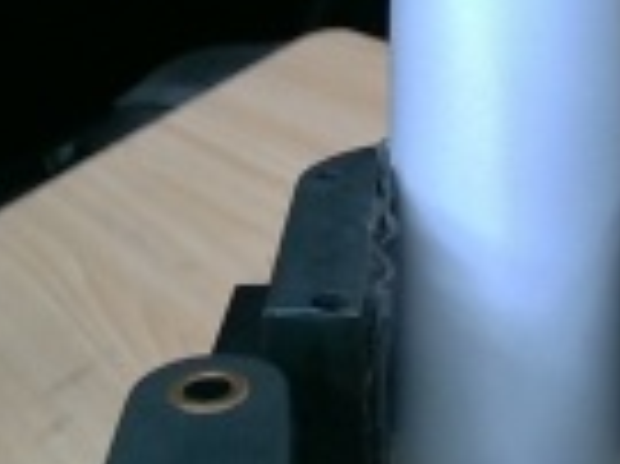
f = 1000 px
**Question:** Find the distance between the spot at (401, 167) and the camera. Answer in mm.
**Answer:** The depth is 99 mm.

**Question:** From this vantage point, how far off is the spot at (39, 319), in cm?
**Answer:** It's about 46.5 cm away.

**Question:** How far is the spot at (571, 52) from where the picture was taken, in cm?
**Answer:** Looks like 9.3 cm.

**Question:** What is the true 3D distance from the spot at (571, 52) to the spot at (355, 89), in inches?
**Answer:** I'd say 19.0 in.

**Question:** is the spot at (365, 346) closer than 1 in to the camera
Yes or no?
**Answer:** no

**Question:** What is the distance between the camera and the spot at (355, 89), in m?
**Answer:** Roughly 0.570 m.

